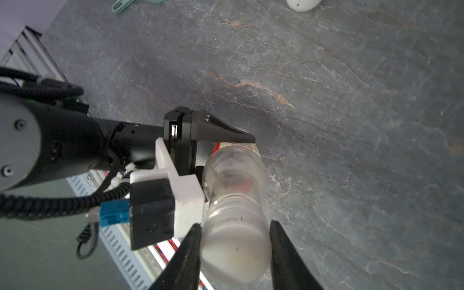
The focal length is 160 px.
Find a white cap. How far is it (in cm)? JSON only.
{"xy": [235, 254], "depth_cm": 8.3}
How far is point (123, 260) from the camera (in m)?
0.318
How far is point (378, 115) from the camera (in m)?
0.247
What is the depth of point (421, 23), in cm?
24.6
